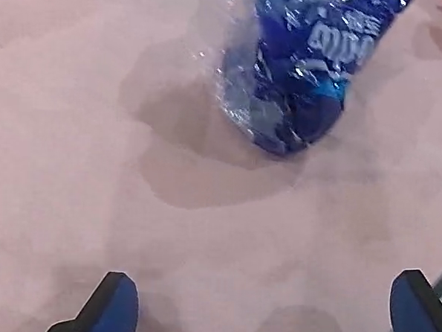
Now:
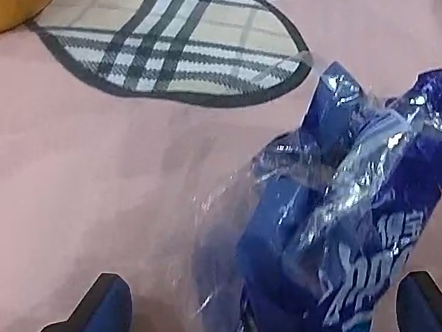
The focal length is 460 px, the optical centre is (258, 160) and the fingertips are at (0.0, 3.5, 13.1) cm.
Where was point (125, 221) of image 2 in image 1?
[170, 40]
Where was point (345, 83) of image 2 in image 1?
out of view
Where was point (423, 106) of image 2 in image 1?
out of view
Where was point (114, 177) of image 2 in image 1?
[162, 18]
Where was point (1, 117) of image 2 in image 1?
out of view
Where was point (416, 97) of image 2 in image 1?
out of view
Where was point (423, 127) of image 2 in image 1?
out of view
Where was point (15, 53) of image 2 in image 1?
out of view
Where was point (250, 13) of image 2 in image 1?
out of view
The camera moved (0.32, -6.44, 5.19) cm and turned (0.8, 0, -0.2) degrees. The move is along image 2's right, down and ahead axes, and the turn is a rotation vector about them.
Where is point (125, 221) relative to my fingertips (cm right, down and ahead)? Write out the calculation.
In image 1: (170, 40)
Lens distortion: small
Without the rotation = (170, 40) rotated by (-0.8, 0, 0.2) degrees = (171, 47)
Parallax in y = 47 − 221 = -174 px
Pixels from centre = 47 − 160 = -113 px
Depth = (focal length × move down − pixels from centre × move ahead) / parallax = (460 × (-6.44) − (-113) × 5.19) / (-174) = (-2962.4 − (-586.47)) / (-174) = -2375.93 / (-174) = 13.7 cm
Right of the camera ≈ -4.1 cm
Down from the camera ≈ 1.9 cm
Offset = (right, down, depth) − fingertips = (-4.1, 1.9, 13.7) − (0.0, 3.5, 13.1) = (-4.1, -1.6, 0.6) cm
Between the fingers? maybe
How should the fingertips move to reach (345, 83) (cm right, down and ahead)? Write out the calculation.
In image 1: out of view, so can't triangulate
Estimated depth ≈ 12.6 cm
Right of the camera = (x − centre x) × depth / focal length = (345 − 258) × 12.6 / 460 = 2.4 cm
Down from the camera = (y − centre y) × depth / focal length = (83 − 160) × 12.6 / 460 = -2.1 cm
Offset = (right, down, depth) − fingertips = (2.4, -2.1, 12.6) − (0.0, 3.5, 13.1) = (2.4, -5.6, -0.5) cm
Between the fingers? no
